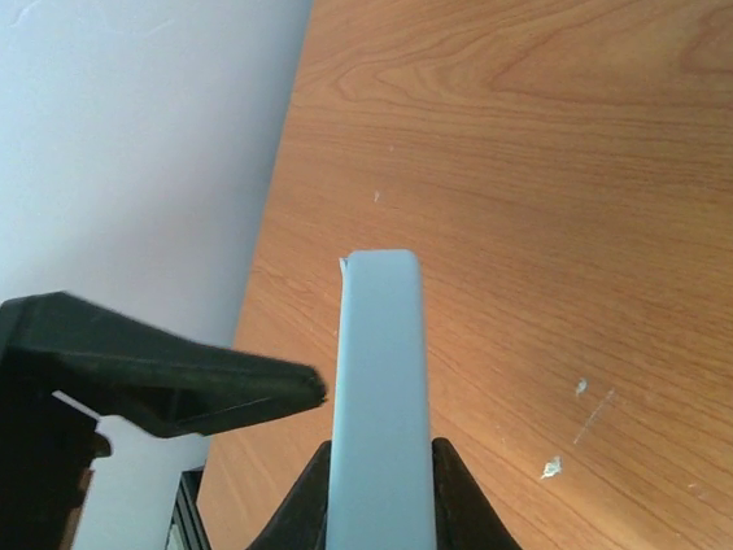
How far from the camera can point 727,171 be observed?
6.87 inches

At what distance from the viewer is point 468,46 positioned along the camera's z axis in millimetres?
305

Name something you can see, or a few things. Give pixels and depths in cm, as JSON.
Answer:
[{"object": "case", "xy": [376, 366], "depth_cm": 8.5}]

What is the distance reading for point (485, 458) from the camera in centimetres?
24.7

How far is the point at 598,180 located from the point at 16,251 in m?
0.557

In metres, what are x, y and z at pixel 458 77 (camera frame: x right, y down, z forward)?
(0.056, -0.120, 0.309)

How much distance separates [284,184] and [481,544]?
1.601 feet

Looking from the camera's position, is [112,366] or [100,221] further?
[100,221]

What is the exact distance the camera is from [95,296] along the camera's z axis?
576 millimetres

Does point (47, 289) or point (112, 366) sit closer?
point (112, 366)

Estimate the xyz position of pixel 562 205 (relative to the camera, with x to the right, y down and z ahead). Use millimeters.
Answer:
(90, -32, 232)

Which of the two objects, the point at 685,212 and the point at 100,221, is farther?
the point at 100,221

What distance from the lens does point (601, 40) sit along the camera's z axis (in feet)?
0.743

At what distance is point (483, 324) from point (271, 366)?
0.154 metres

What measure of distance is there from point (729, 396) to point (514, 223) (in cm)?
12.2

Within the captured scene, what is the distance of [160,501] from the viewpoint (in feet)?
2.246

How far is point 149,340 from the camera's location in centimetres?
13.3

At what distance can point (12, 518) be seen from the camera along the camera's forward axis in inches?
5.02
